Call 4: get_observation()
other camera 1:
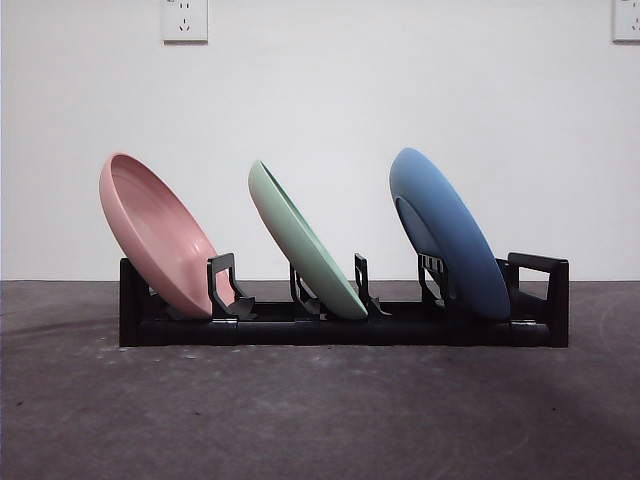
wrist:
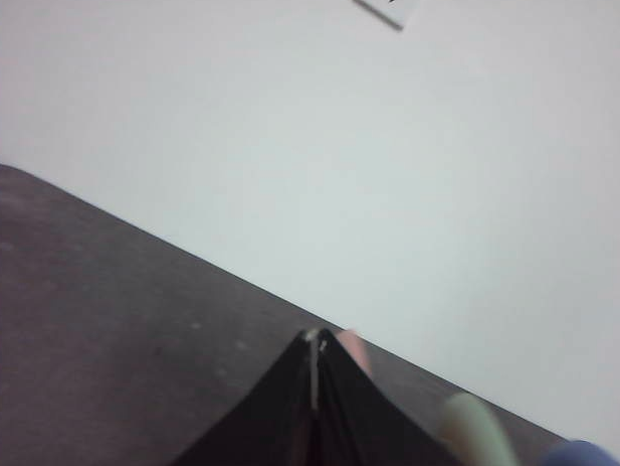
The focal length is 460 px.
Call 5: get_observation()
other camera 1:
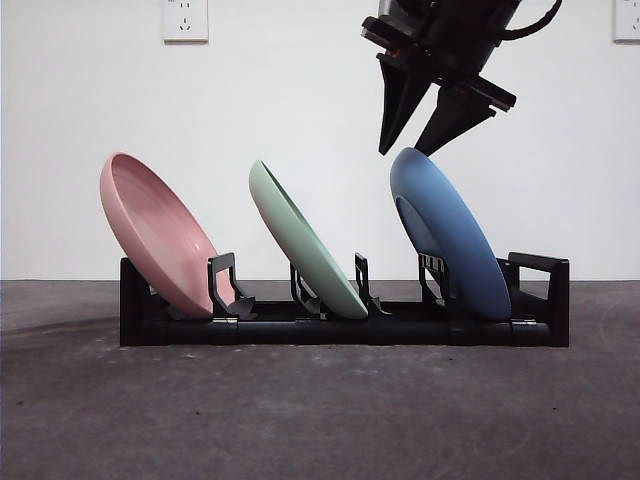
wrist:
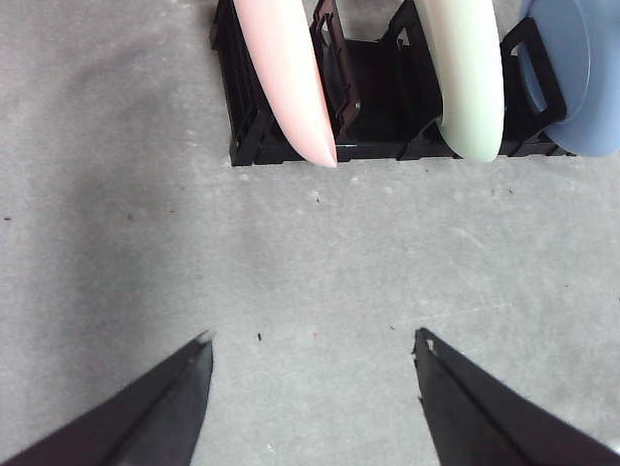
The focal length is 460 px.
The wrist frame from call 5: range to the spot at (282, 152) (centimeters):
37
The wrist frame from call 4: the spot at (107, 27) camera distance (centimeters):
67
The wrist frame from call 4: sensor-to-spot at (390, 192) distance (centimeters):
77
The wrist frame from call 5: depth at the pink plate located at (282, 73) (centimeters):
26
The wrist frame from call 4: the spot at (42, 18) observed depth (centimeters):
66
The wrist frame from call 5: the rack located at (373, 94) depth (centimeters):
42
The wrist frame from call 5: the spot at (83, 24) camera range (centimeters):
36
